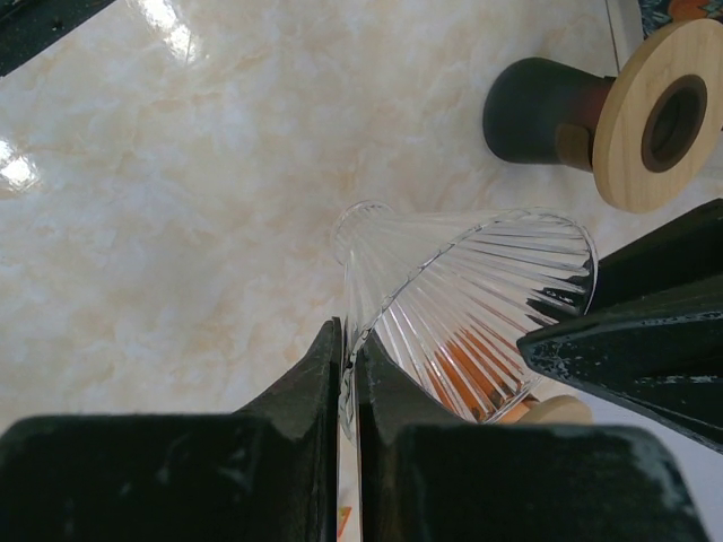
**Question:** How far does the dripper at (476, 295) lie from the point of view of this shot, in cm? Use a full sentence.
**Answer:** From the lens, the dripper at (476, 295) is about 18.5 cm away.

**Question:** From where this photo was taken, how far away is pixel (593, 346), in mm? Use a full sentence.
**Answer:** In this image, the depth of pixel (593, 346) is roughly 139 mm.

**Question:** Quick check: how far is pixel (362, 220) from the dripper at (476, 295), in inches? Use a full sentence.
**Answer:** A string stretched from pixel (362, 220) to the dripper at (476, 295) would measure 8.0 in.

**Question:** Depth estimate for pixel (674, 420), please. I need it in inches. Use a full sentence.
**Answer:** The distance from the camera to pixel (674, 420) is 5.3 in.

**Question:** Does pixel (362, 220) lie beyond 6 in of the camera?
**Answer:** Yes

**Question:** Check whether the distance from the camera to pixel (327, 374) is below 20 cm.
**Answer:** Yes

